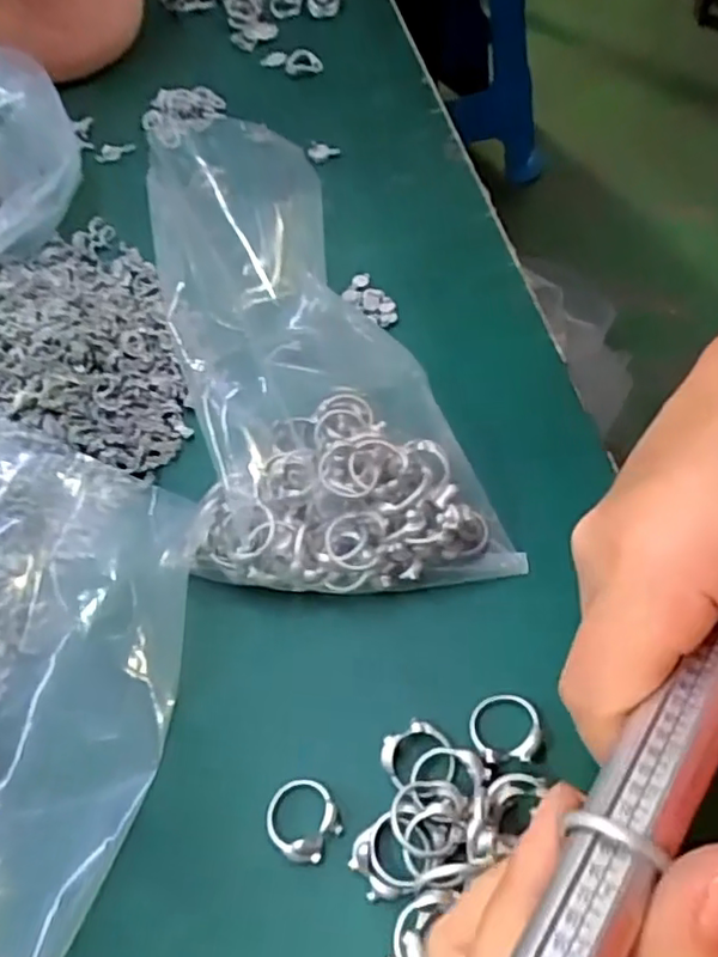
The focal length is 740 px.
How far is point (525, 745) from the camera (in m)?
0.25
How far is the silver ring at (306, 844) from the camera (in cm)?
24.8
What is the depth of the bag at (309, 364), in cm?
33.0
